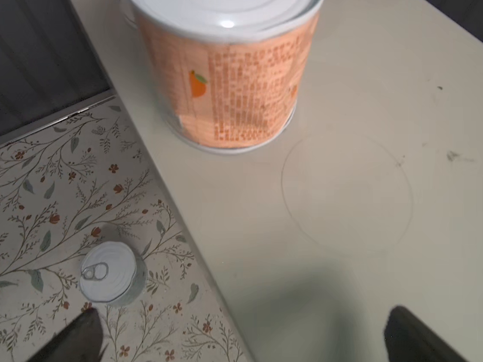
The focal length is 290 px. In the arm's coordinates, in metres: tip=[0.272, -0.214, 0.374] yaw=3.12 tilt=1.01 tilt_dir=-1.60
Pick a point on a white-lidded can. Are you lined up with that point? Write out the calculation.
White-lidded can: at (112, 268)
Going straight down, the gripper lands at: (240, 328)
Error right in the image ≈ -0.166 m
Error up in the image ≈ 0.079 m
Image right, in the arm's axes = (cos(yaw), sin(yaw)) = (cos(3.12), sin(3.12)) = (-1.000, 0.022)
Image up, in the arm's axes = (-sin(yaw), cos(yaw)) = (-0.022, -1.000)
Move = error right * image right + error up * image up = -0.166 * (-1.000, 0.022) + 0.079 * (-0.022, -1.000) = (0.164, -0.083) m
Target = tip + move = (0.272, -0.214) + (0.164, -0.083) = (0.436, -0.297) m
Distance to move = sqrt(0.164^2 + (-0.083)^2) = 0.184 m
Lined up (within 0.02 m)? 0.184 >= 0.02, so no
